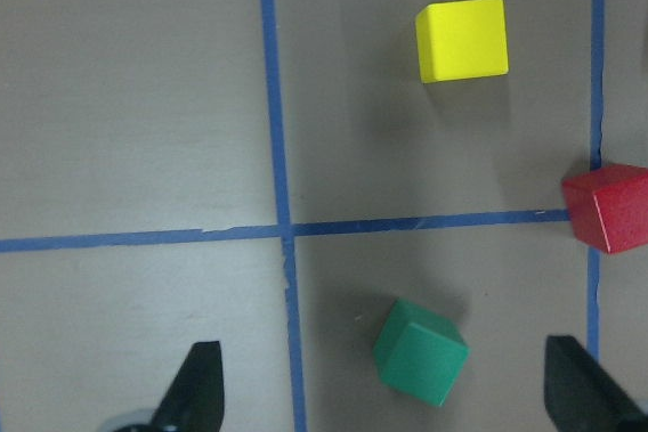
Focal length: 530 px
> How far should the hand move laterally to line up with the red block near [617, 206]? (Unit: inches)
6.9 right
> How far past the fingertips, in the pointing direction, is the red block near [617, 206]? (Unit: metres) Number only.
0.202
